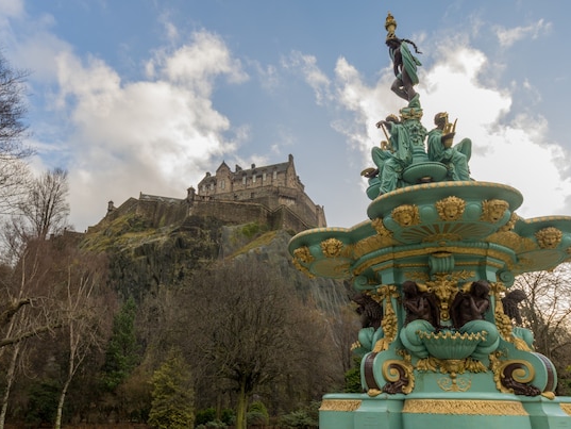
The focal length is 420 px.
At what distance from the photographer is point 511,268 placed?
6.27 m

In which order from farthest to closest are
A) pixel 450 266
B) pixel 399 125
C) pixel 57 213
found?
1. pixel 57 213
2. pixel 399 125
3. pixel 450 266

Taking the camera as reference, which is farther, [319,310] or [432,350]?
[319,310]

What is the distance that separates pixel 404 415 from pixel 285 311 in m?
21.4

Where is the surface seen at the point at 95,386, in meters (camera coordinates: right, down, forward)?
(-13.62, 12.33, 29.78)

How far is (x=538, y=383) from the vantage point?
487 cm

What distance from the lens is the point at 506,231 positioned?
211 inches

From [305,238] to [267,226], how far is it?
59554 millimetres

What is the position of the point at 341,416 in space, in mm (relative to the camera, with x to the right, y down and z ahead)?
(702, 2518, 5188)

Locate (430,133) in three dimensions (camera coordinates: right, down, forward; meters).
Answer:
(2.34, -1.31, 6.75)

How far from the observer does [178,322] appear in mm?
29255

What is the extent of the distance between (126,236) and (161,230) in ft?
18.7

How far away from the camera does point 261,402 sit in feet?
92.3

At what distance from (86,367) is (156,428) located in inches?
394

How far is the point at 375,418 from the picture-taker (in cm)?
466

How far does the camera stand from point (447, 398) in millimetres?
4611

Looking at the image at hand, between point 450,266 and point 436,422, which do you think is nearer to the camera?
point 436,422

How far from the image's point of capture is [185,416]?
2226 cm

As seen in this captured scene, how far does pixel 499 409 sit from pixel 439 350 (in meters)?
0.85

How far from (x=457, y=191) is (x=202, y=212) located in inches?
2511

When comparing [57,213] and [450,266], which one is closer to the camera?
[450,266]

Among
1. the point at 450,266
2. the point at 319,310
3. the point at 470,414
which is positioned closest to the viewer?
the point at 470,414

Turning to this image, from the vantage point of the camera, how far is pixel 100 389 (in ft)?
98.0
